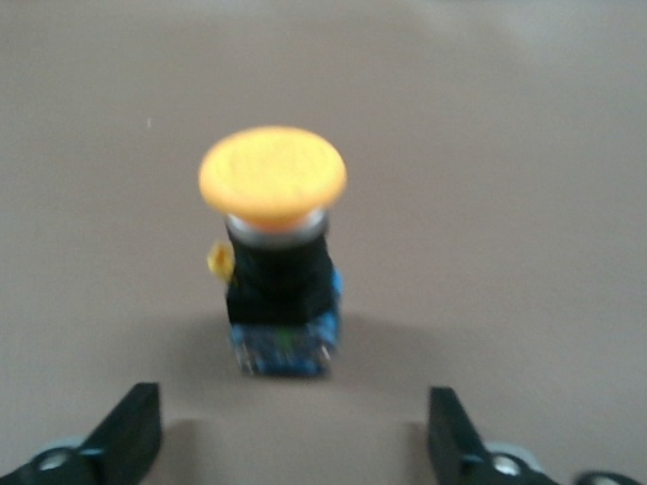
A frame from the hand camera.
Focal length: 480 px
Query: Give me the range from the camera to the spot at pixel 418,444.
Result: Estimated at 5.7 inches.
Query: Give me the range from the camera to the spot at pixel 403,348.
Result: Estimated at 6.7 inches.
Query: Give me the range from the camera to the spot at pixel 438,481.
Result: Estimated at 5.4 inches.
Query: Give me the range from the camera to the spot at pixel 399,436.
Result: Estimated at 5.7 inches.
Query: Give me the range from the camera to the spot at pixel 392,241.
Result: Estimated at 8.3 inches.
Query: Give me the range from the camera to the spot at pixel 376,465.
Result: Estimated at 5.5 inches.
